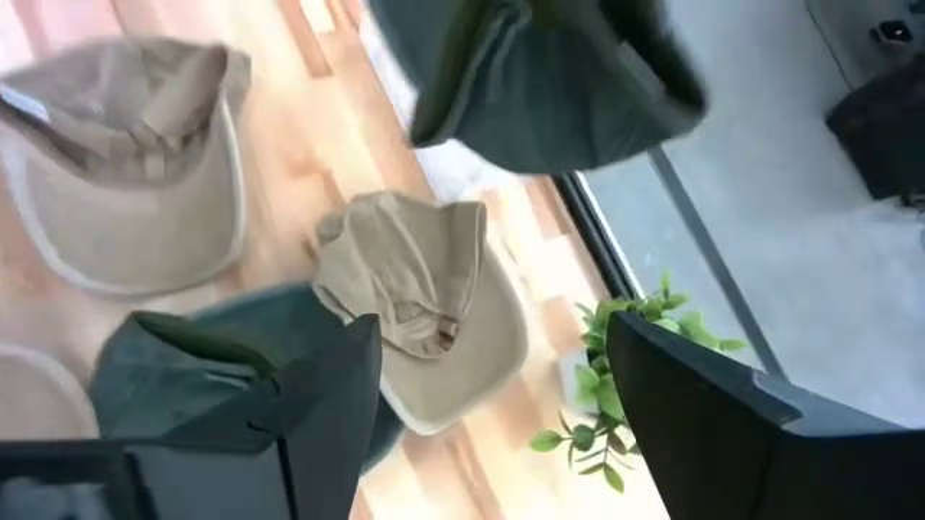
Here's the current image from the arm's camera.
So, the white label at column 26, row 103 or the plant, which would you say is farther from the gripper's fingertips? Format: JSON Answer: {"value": "white label"}
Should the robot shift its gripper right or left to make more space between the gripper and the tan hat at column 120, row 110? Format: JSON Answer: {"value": "right"}
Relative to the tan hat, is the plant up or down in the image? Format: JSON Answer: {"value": "down"}
